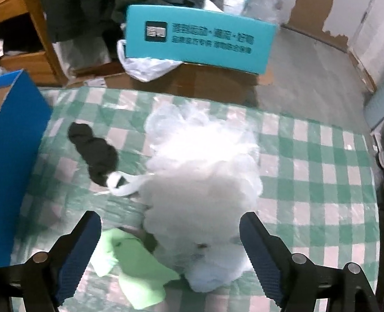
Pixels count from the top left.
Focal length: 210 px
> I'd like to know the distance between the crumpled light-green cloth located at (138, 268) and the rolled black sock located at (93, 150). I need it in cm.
about 15.4 cm
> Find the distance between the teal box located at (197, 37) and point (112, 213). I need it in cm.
about 40.4 cm
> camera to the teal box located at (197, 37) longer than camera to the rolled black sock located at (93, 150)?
yes
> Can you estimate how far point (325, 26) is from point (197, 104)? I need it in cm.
about 158.7 cm
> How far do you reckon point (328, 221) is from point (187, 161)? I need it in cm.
about 26.0 cm
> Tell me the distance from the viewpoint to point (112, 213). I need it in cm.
about 26.2 cm
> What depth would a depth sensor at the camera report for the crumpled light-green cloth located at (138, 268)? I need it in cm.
about 18.7 cm
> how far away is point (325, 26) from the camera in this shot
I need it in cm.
about 114.6 cm
